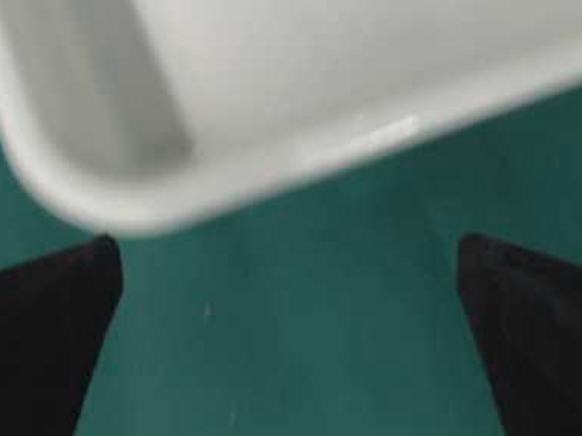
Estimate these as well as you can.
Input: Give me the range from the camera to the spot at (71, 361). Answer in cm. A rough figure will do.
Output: 13 cm
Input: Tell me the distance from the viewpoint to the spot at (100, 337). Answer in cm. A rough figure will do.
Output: 15 cm
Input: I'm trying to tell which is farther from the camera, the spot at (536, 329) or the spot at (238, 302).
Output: the spot at (238, 302)
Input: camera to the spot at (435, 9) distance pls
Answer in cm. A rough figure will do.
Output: 28 cm
